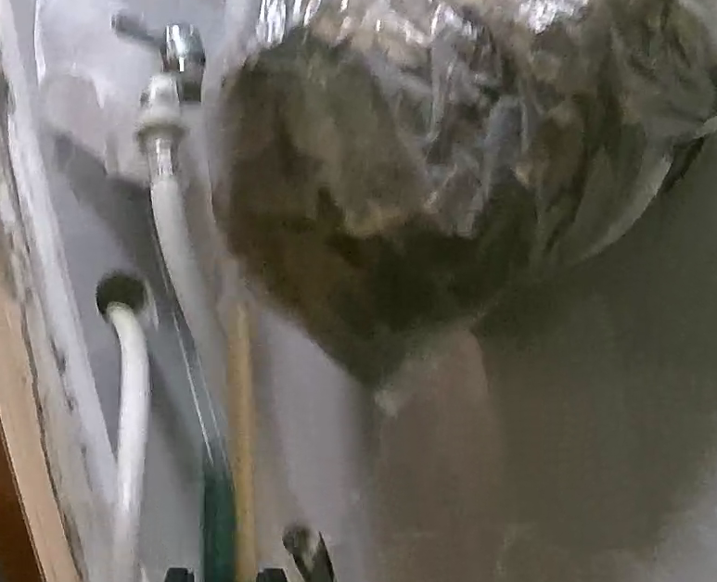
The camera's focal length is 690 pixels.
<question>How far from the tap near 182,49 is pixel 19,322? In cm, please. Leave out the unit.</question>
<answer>23.8</answer>
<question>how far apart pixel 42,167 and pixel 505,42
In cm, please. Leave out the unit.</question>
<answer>42.2</answer>
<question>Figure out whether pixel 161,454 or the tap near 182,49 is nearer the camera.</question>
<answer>tap near 182,49</answer>
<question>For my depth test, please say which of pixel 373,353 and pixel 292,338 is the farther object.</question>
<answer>pixel 292,338</answer>
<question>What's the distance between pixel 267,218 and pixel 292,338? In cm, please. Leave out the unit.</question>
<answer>23.5</answer>
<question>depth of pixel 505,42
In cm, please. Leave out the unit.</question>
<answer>23.3</answer>
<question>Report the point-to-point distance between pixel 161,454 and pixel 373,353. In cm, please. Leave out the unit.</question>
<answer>29.4</answer>
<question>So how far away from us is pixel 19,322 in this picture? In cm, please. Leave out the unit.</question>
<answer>47.9</answer>
